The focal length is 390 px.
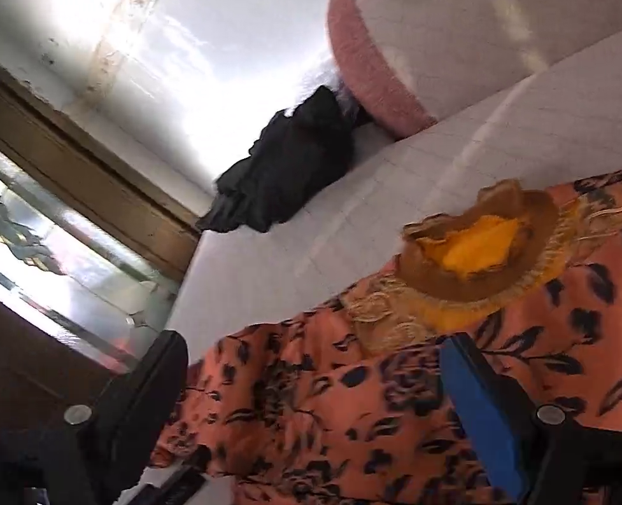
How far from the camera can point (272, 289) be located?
1.847 ft

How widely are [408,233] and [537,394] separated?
0.685 feet

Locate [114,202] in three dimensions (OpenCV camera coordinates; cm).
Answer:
(-64.3, -15.5, 116.9)

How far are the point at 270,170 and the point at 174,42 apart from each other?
0.571 m

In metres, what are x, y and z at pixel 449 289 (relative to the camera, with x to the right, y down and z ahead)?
(0.116, 0.032, 0.316)

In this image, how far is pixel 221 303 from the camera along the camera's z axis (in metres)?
0.659

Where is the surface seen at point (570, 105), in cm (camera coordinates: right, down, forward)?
(26.9, -14.7, 32.3)

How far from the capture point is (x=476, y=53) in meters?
0.436

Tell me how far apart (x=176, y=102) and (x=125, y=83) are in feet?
0.615

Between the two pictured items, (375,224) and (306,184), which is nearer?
(375,224)

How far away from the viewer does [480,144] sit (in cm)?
40.6

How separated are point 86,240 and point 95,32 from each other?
63.9 cm

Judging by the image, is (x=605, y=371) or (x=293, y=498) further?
(x=293, y=498)

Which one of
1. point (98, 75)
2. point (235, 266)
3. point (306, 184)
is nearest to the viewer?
point (306, 184)

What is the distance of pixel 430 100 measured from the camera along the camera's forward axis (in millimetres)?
512

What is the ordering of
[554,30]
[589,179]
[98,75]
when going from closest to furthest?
[589,179], [554,30], [98,75]

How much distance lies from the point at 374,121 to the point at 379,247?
286 mm

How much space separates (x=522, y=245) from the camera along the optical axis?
0.278 meters

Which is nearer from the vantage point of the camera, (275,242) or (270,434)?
(270,434)

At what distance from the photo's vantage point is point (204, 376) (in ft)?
1.503

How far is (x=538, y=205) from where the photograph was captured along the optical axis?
0.284 m

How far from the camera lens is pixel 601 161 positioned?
10.38 inches

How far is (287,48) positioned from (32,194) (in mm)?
874
